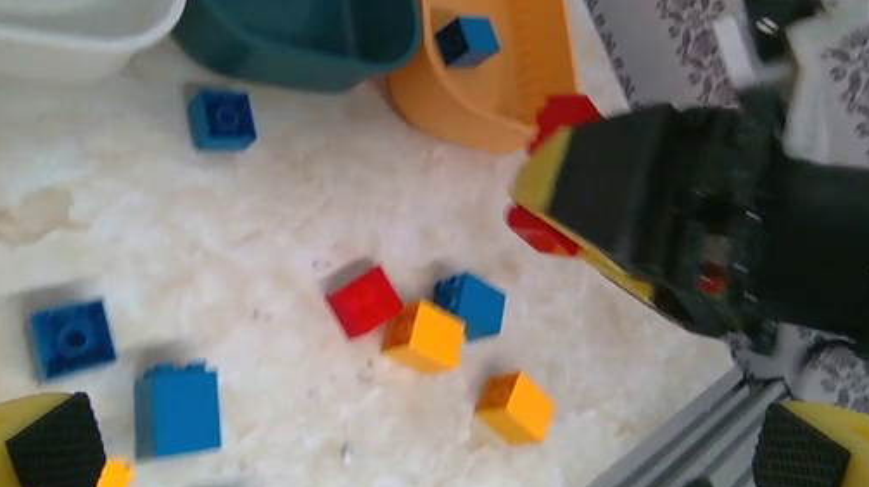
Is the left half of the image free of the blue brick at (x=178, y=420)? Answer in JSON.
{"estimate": "no"}
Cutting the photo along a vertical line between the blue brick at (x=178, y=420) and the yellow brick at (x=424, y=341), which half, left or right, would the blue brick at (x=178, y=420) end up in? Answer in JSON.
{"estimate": "left"}
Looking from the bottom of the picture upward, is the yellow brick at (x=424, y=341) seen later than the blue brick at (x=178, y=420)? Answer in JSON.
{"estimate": "yes"}
